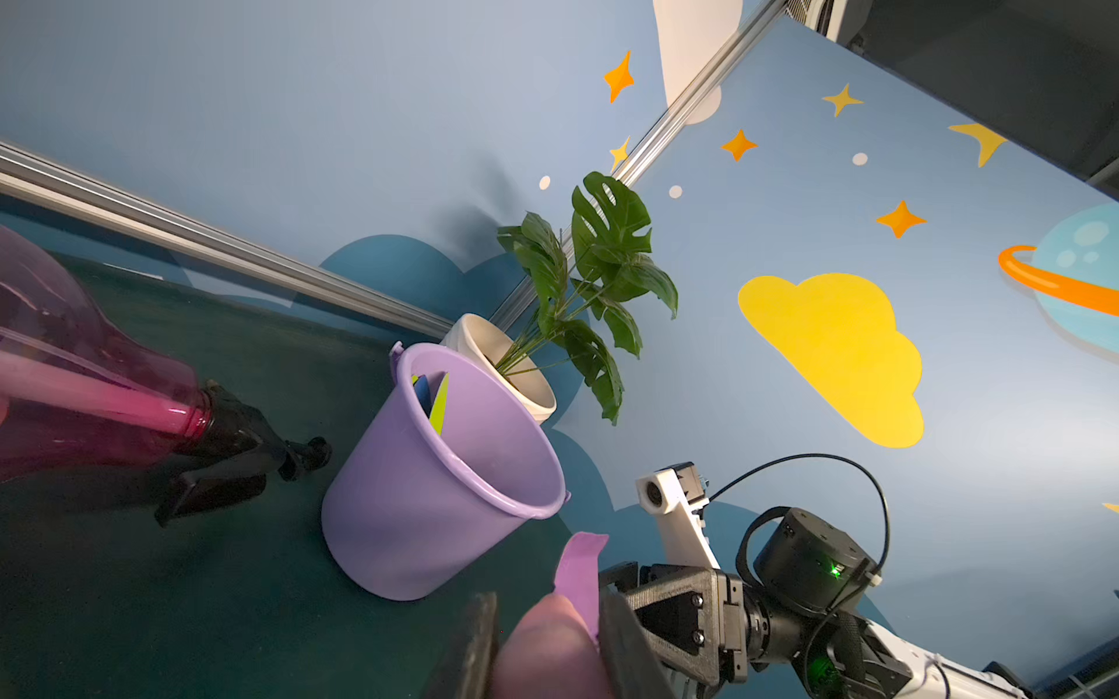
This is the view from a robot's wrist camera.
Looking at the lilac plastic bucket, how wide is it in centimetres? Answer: 15.5 cm
